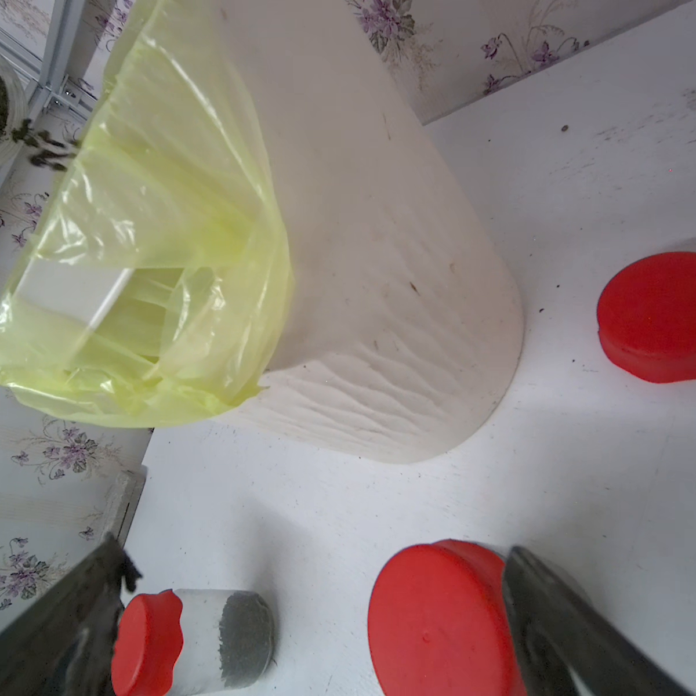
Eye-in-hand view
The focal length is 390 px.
<question>Would the claim 'the red cap @ (151, 639) sits to the left of the red lid @ (677, 305) from the camera's view' be a mistake?
A: no B: yes</question>
<answer>A</answer>
<question>If the yellow bag @ (162, 216) were dragged vertically to the bottom of the photo, would the bottom-right quarter contain it?
A: no B: yes</question>
<answer>A</answer>
<question>Suppose the red cap @ (151, 639) is pushed on its left side, camera view. Does it slide toward the red lid @ (677, 305)?
A: yes B: no</question>
<answer>A</answer>
